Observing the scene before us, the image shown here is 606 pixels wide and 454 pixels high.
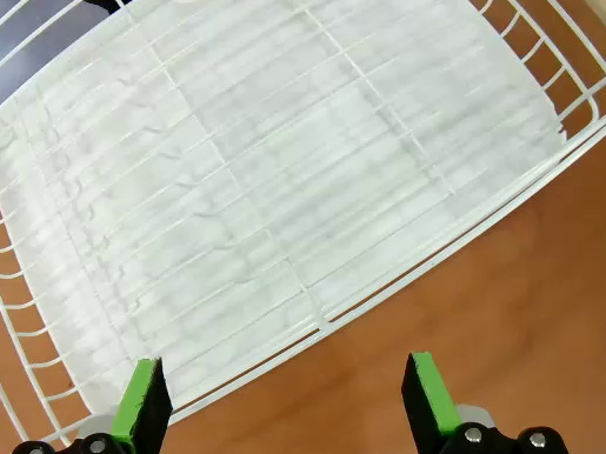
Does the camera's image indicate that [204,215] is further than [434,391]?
Yes

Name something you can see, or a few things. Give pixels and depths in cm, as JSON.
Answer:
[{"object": "tabletop", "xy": [493, 336], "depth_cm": 28.0}]

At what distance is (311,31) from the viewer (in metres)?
0.33

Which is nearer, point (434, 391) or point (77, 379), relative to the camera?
point (434, 391)

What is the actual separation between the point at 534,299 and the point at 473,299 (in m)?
0.05

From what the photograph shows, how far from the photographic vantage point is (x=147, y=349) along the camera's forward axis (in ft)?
0.97

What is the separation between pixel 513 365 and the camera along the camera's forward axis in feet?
0.90

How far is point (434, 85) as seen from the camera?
0.31m

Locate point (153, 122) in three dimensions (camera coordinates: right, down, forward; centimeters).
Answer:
(-11.9, -8.5, 32.3)

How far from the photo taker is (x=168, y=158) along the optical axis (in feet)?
1.04

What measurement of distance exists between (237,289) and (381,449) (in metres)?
0.16

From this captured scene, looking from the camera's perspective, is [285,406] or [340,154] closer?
[285,406]

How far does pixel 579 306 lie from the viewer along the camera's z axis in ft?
0.91

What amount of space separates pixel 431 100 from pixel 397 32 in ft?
0.22

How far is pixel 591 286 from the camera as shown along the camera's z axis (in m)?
0.28

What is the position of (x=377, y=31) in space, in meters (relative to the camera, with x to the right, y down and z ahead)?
(0.062, -0.161, 0.322)

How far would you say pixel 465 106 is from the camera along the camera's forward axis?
306 millimetres

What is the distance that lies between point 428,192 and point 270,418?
19.7 cm
